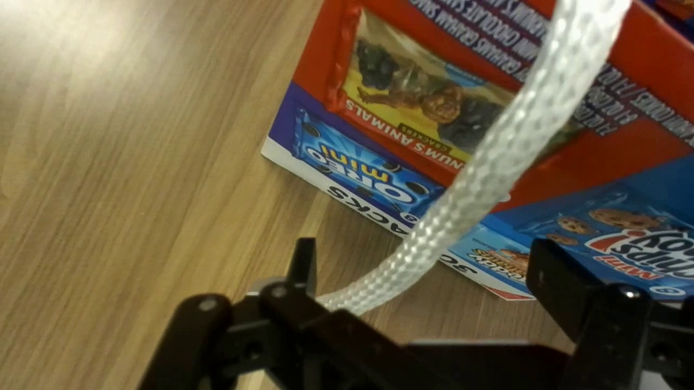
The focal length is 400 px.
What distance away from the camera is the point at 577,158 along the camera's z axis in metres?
0.14

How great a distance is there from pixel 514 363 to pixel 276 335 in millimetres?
62

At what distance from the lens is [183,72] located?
283mm

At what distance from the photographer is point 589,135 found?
0.13 m

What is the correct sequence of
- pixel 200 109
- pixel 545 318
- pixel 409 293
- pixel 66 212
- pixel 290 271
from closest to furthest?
pixel 290 271
pixel 66 212
pixel 200 109
pixel 409 293
pixel 545 318

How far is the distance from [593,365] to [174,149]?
10.36 inches

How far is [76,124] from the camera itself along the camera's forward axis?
0.825 feet

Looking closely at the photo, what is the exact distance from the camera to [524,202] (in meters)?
0.18

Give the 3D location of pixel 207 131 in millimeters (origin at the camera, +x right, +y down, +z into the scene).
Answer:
(-100, -46, 281)

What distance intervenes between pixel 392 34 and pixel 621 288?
0.10 m

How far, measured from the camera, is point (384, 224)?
30.1 cm

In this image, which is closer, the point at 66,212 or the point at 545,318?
the point at 66,212

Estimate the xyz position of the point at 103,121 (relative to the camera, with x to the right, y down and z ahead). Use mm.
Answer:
(-159, -49, 258)

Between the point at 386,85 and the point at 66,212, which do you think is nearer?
the point at 386,85

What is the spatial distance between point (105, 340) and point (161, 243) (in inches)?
2.50

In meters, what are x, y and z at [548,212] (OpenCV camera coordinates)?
(0.091, 0.007, 0.181)

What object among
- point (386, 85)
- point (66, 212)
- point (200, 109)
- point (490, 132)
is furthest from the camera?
point (200, 109)

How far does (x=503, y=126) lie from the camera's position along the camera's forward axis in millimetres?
97

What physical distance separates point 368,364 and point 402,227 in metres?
0.21

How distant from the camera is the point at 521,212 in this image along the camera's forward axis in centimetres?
19.0

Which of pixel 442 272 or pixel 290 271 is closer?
pixel 290 271

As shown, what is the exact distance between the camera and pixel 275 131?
0.24 m

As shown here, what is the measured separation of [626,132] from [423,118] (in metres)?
0.07
